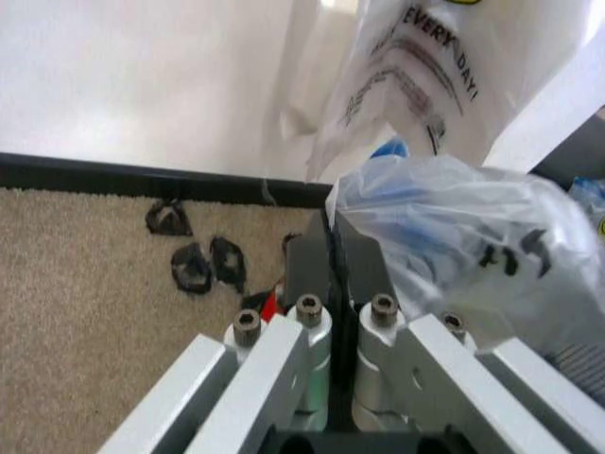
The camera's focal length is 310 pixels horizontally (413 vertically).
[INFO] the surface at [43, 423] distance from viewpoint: 13.5 in
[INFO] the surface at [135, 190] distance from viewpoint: 17.9 in
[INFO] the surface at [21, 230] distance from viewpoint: 15.8 in
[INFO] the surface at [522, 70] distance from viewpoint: 10.7 in
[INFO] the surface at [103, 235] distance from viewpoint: 17.2 in
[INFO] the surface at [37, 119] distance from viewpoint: 13.9 in
